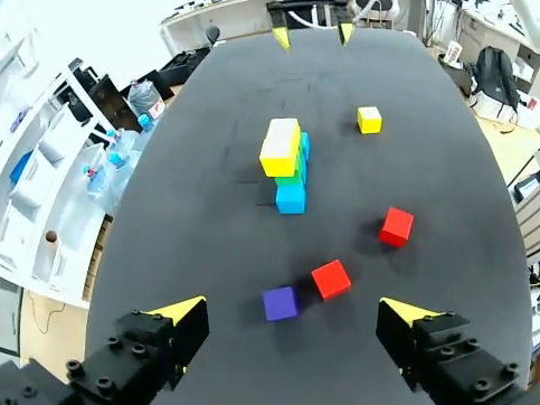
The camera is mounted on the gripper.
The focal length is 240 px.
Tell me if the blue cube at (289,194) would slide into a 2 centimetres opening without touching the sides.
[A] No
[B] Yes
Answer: [A] No
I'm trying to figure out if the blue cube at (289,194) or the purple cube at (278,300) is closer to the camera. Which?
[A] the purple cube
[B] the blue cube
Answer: [A] the purple cube
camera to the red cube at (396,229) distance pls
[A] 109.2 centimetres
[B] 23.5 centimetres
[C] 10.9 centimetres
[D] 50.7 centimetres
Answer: [B] 23.5 centimetres
